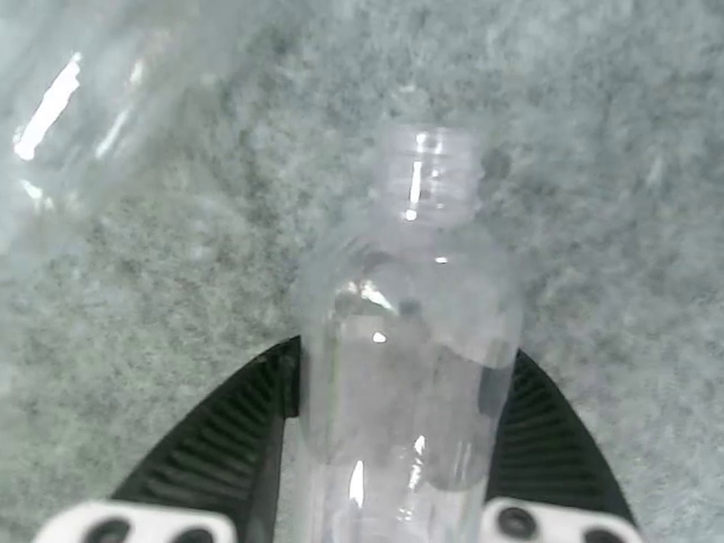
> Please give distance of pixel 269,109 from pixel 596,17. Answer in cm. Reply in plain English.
Somewhere around 7.2 cm.
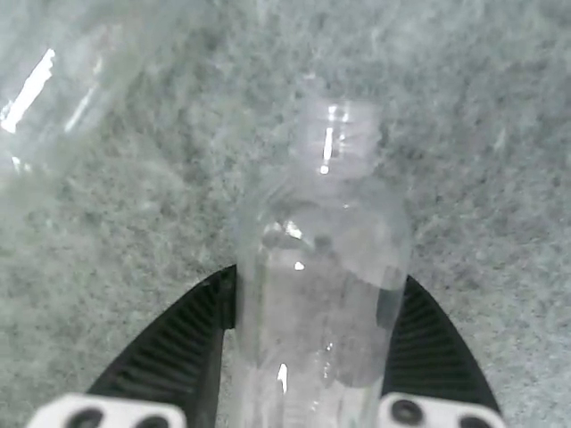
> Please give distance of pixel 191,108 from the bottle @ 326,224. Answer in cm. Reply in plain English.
Somewhere around 5.2 cm.
